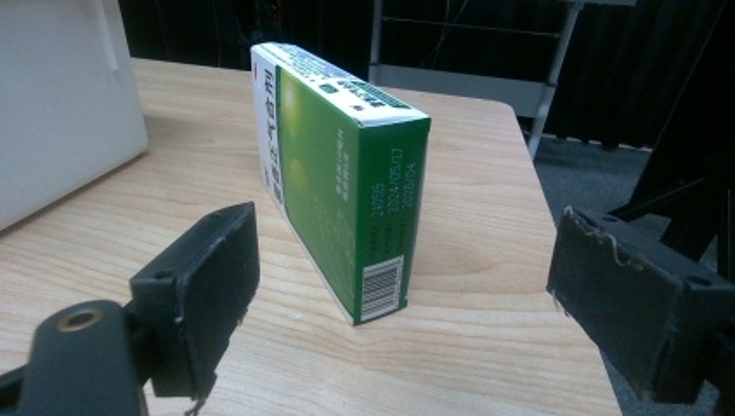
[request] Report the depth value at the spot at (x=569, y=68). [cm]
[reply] The camera is 176.4 cm from the spot at (x=569, y=68).
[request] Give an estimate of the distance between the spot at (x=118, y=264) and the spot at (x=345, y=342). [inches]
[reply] Looks like 4.8 in.
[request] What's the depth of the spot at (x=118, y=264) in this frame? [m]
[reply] Maybe 0.185 m.
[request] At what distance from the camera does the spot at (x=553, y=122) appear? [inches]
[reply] Depth: 75.0 in.
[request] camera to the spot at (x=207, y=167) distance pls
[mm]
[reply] The camera is 279 mm from the spot at (x=207, y=167).
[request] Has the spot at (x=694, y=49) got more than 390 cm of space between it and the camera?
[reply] no
